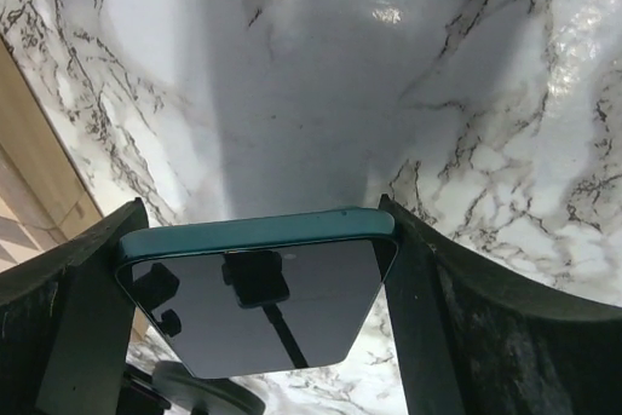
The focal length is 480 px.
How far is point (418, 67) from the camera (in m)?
0.121
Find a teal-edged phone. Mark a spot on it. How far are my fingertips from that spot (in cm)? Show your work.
Where the fingertips would meet: pixel (264, 214), depth: about 14.9 cm
Teal-edged phone: pixel (257, 300), depth: about 13.3 cm
Forward = object depth - fingertip depth = 13.3 - 14.9 = -1.6 cm
Right of the fingertips: about -0.1 cm
Down from the fingertips: about 2.2 cm
Total distance = sqrt(forward^2 + right^2 + down^2) = sqrt((-1.6)^2 + (-0.1)^2 + 2.2^2) = 2.7 cm
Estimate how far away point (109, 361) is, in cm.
11.4
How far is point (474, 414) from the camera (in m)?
0.075
